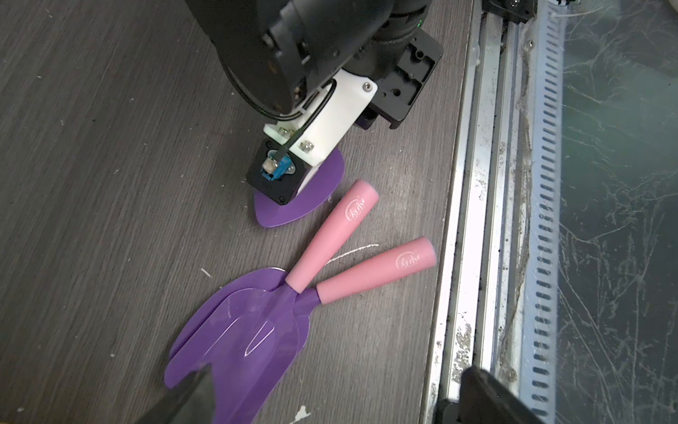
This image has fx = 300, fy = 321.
For the spot at pixel (585, 270) versus the spot at pixel (348, 248), the deeper object is the spot at pixel (585, 270).
The direct distance between the spot at pixel (579, 80) and the spot at pixel (585, 270) works out to 22.0 cm.
From the viewpoint of this photo, the spot at pixel (9, 212) is 21.5 cm away.
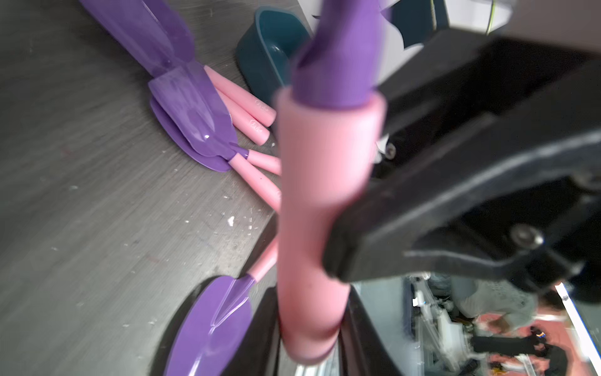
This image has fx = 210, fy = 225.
For the spot at pixel (263, 132) versus the spot at pixel (138, 28), the deeper object is the spot at pixel (263, 132).
The direct distance between the spot at pixel (263, 132) and the spot at pixel (149, 315) works out to 21.7 cm.
From the viewpoint of this photo, the spot at pixel (337, 307) is 6.6 cm away.
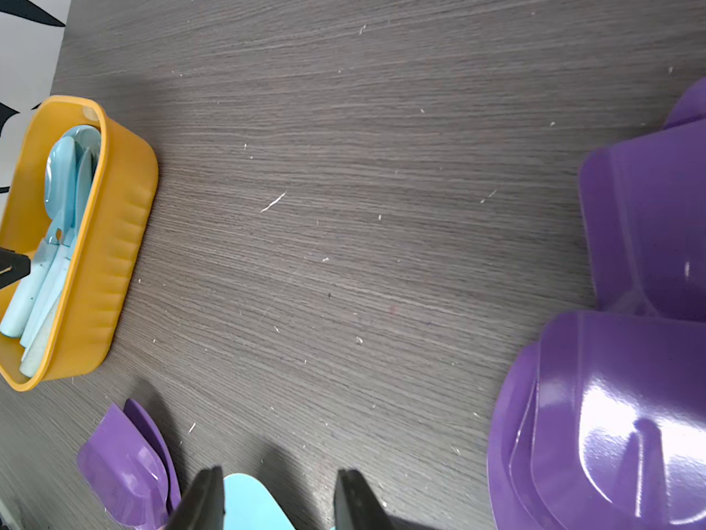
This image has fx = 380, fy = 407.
For the spot at pixel (41, 522) versus the spot at pixel (185, 444), the deeper object is the spot at pixel (41, 522).
The direct distance between the spot at pixel (466, 173) and the spot at pixel (41, 522) works out to 50.8 cm.
From the viewpoint of this photo, the spot at pixel (574, 259) is 19.9 cm away.
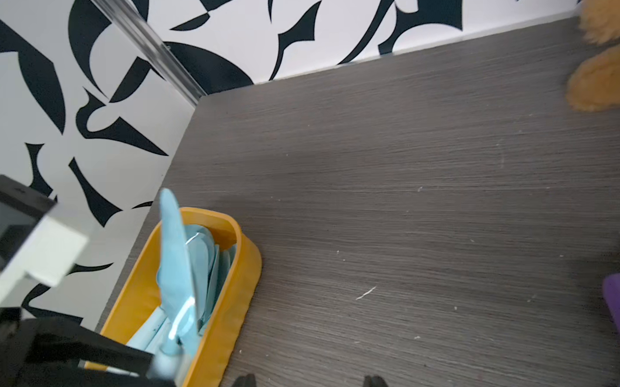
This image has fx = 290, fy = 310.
For the spot at pixel (15, 279) versus the spot at pixel (285, 28), the deeper object is the spot at pixel (285, 28).
The direct distance between the spot at pixel (15, 279) and the spot at pixel (553, 320) works out to 33.9 cm.
From the viewpoint of this photo, the spot at pixel (266, 310) is 34.0 cm away.
